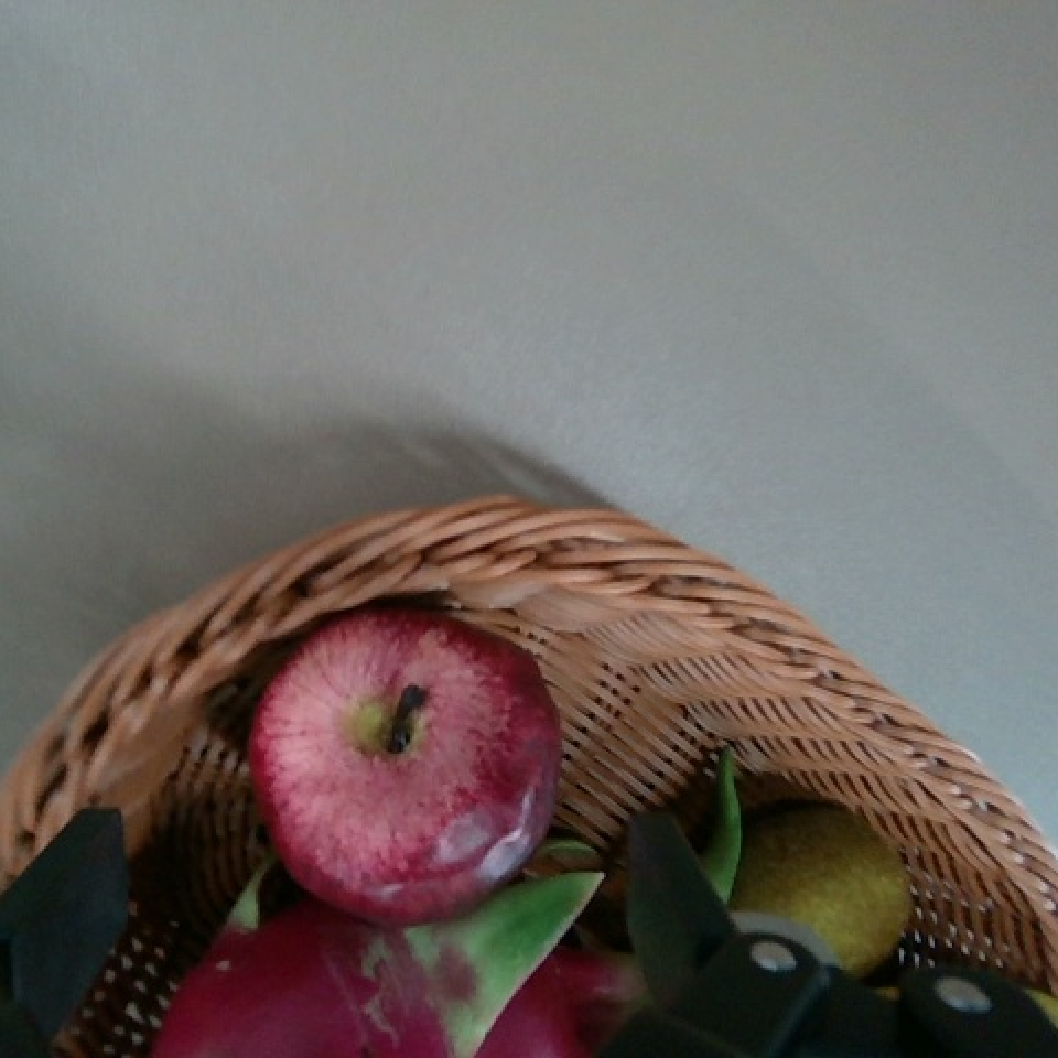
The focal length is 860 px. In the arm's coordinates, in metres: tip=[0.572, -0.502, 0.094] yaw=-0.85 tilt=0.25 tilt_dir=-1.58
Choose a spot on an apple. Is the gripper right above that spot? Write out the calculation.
Apple: at (406, 728)
Where the gripper would land: (365, 810)
Error right in the picture ≈ 0.009 m
Error up in the picture ≈ 0.016 m
Picture right, in the arm's axes = (cos(yaw), sin(yaw)) = (cos(-0.85), sin(-0.85)) = (0.660, -0.751)
Picture up, in the arm's axes = (-sin(yaw), cos(yaw)) = (0.751, 0.660)
Move = error right · picture right + error up · picture up = 0.009 · (0.660, -0.751) + 0.016 · (0.751, 0.660) = (0.018, 0.004) m
New position = tip + move = (0.572, -0.502) + (0.018, 0.004) = (0.590, -0.498) m
Length of the move = √(0.018² + 0.004²) = 0.018 m
Lined up (within 0.02 m)? 0.018 < 0.02, so yes
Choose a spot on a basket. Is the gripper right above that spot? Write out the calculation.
Basket: at (671, 660)
Where the gripper would land: (365, 810)
Error right in the picture ≈ 0.098 m
Error up in the picture ≈ 0.000 m
Picture right, in the arm's axes = (cos(yaw), sin(yaw)) = (cos(-0.85), sin(-0.85)) = (0.660, -0.751)
Picture up, in the arm's axes = (-sin(yaw), cos(yaw)) = (0.751, 0.660)
Move = error right · picture right + error up · picture up = 0.098 · (0.660, -0.751) + 0.000 · (0.751, 0.660) = (0.065, -0.074) m
New position = tip + move = (0.572, -0.502) + (0.065, -0.074) = (0.637, -0.576) m
Length of the move = √(0.065² + (-0.074)²) = 0.098 m
Lined up (within 0.02 m)? 0.098 ≥ 0.02, so no
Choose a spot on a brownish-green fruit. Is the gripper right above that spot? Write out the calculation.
Brownish-green fruit: at (816, 869)
Where the gripper would land: (365, 810)
Error right in the picture ≈ 0.144 m
Error up in the picture ≈ -0.068 m
Picture right, in the arm's axes = (cos(yaw), sin(yaw)) = (cos(-0.85), sin(-0.85)) = (0.660, -0.751)
Picture up, in the arm's axes = (-sin(yaw), cos(yaw)) = (0.751, 0.660)
Move = error right · picture right + error up · picture up = 0.144 · (0.660, -0.751) + (-0.068) · (0.751, 0.660) = (0.044, -0.153) m
New position = tip + move = (0.572, -0.502) + (0.044, -0.153) = (0.616, -0.655) m
Length of the move = √(0.044² + (-0.153)²) = 0.159 m
Lined up (within 0.02 m)? 0.159 ≥ 0.02, so no
